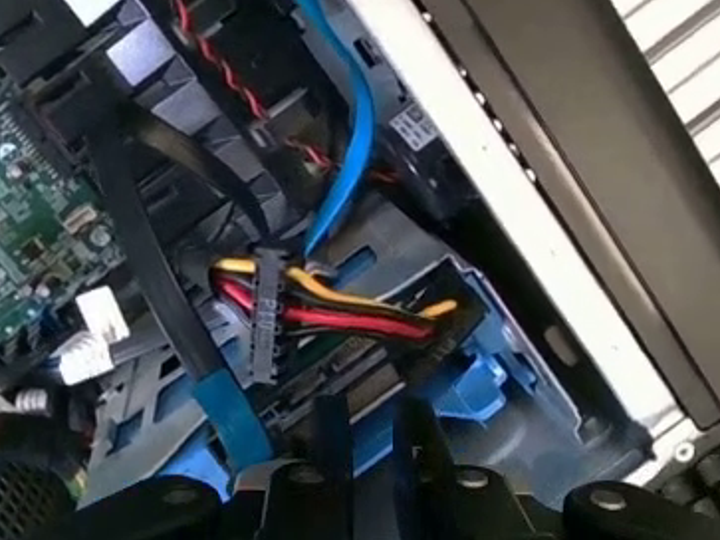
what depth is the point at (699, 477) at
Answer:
37.5 cm
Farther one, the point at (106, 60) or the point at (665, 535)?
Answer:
The point at (106, 60)
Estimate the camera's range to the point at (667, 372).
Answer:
18.7 cm
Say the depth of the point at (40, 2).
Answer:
20.6 cm
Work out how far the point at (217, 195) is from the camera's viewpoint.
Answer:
22.9 cm
